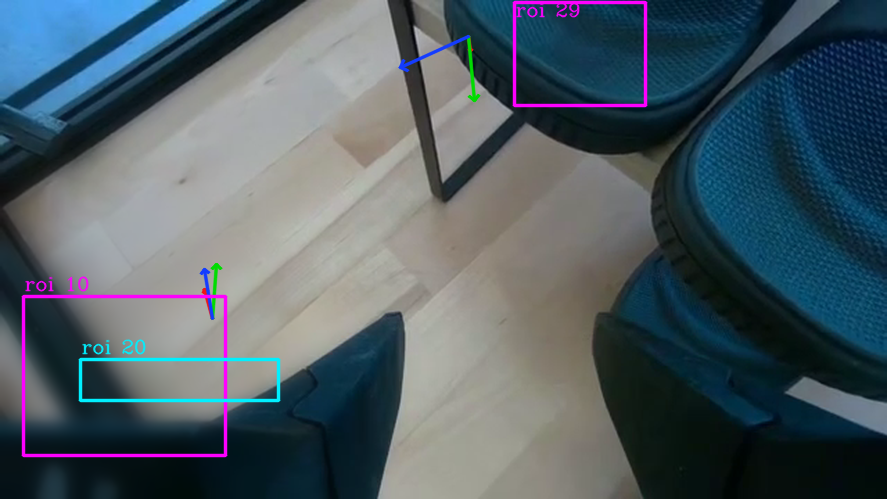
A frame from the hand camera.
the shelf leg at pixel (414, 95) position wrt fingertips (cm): 2.4 to the left, then 5.3 up, then 10.5 forward
